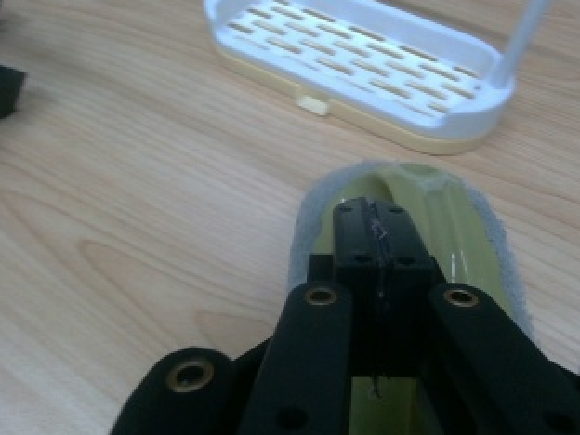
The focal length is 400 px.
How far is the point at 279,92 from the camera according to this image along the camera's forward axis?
0.212m

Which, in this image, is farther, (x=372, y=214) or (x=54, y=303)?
(x=54, y=303)

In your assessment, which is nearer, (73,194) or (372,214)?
(372,214)

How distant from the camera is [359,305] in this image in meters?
0.083

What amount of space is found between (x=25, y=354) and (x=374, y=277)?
0.421 ft

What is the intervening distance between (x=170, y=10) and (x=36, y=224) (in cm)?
16.0

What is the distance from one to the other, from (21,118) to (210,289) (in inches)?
5.40

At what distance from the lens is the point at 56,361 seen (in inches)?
5.59

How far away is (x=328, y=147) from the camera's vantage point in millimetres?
191

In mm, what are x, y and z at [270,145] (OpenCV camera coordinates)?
(-9, -34, 193)

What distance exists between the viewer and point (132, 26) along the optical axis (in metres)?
0.249

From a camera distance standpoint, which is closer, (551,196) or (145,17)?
(551,196)

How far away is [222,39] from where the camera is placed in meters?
0.212

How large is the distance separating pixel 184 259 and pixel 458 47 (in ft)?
0.555

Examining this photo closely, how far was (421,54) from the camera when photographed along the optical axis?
0.210m

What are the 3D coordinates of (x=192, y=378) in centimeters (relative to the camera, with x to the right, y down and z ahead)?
(-1.4, 2.4, 6.2)

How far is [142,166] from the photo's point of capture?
7.42 inches

